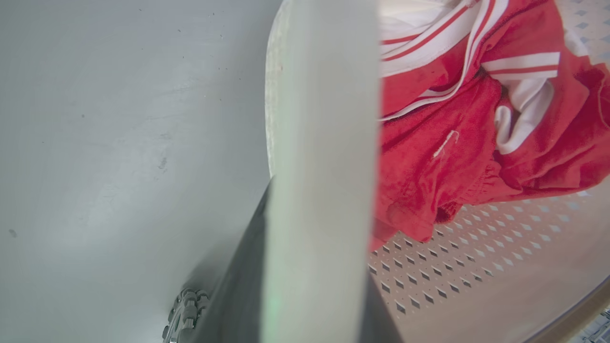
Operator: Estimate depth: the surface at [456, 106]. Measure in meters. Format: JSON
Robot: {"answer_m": 0.18}
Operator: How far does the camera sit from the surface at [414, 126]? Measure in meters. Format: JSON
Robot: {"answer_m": 0.18}
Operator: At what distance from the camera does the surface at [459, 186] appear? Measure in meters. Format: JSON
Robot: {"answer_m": 0.19}
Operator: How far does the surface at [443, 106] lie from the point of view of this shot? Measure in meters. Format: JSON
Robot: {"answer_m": 0.18}
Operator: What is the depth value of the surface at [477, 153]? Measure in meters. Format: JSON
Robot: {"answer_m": 0.18}
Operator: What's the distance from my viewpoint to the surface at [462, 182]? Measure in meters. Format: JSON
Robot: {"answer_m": 0.19}
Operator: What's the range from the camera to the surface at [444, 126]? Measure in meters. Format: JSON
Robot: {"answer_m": 0.18}
